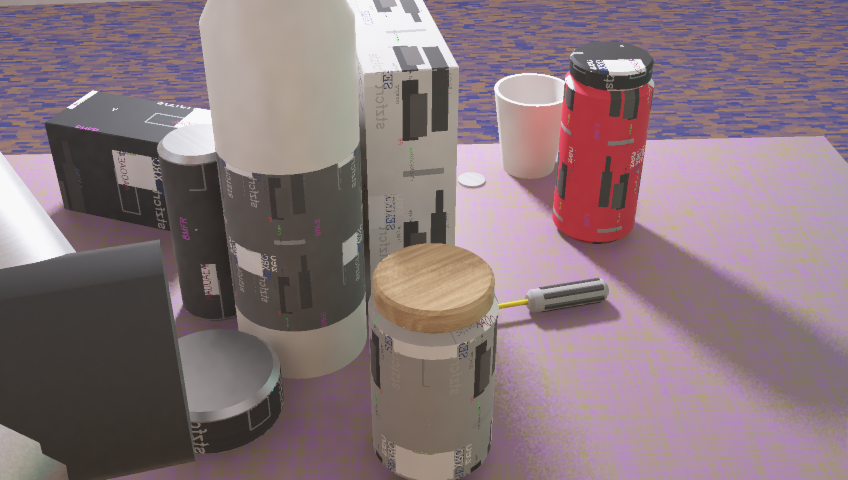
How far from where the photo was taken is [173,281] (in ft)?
2.422

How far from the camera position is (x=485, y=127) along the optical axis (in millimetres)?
2655

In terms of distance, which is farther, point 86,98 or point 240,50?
point 86,98

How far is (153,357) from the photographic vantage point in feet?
1.192

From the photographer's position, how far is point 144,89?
2851mm

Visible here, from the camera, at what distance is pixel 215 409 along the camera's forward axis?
573mm

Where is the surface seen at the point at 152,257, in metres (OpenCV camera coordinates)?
(-0.107, 0.007, 0.386)

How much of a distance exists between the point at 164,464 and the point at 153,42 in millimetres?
2949

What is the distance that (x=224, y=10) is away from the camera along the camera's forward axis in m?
0.525

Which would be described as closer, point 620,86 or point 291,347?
point 291,347

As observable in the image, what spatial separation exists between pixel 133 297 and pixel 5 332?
0.046m

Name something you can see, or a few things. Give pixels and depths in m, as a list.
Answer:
- screwdriver [563,295]: 0.700 m

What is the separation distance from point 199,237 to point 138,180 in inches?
5.99

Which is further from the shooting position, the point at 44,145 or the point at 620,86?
the point at 44,145

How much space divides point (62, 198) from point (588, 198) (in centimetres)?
43.3

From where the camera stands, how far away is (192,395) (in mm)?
582

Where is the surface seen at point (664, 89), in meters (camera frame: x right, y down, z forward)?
(0.704, -0.441, 2.862)

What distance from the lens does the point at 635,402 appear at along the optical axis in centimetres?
62.9
